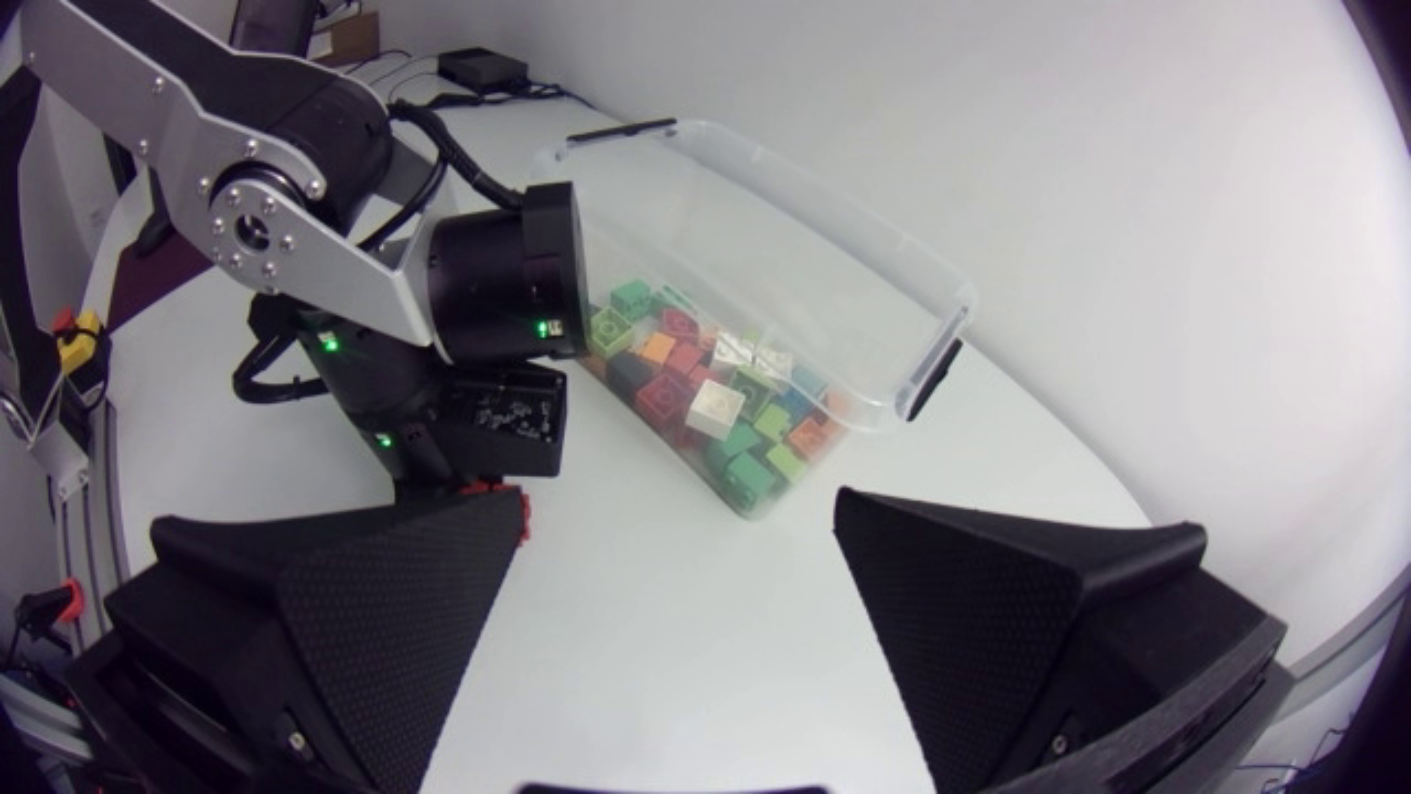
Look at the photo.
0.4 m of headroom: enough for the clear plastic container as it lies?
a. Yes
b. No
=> a
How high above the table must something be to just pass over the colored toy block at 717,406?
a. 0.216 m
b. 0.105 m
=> b
